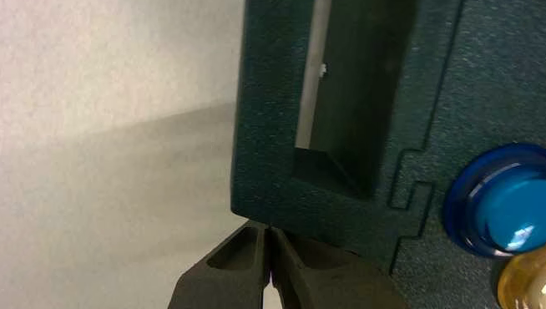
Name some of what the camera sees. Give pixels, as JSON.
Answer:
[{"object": "teal end handle", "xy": [267, 120]}]

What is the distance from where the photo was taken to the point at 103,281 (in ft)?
0.650

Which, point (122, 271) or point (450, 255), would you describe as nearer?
point (450, 255)

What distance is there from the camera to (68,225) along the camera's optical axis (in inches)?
7.27

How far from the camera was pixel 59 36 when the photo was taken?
15.6cm

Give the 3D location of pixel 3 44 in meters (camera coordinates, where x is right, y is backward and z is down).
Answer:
(-0.121, -0.154, -0.050)

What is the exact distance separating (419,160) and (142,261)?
160mm

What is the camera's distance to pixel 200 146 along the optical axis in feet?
0.590

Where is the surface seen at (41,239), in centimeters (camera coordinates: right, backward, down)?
(-12.6, -18.5, 4.6)

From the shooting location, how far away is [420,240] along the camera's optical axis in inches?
4.14

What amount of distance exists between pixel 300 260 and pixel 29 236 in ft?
0.545

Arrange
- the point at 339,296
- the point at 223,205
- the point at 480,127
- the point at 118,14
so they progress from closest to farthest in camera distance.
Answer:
the point at 339,296 → the point at 480,127 → the point at 118,14 → the point at 223,205

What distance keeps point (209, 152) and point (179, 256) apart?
0.064 m

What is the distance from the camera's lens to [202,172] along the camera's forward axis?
184 mm

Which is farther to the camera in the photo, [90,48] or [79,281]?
[79,281]

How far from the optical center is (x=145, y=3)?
15.7cm

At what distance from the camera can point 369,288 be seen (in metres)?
0.079

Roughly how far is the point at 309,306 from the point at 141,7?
14.2 centimetres
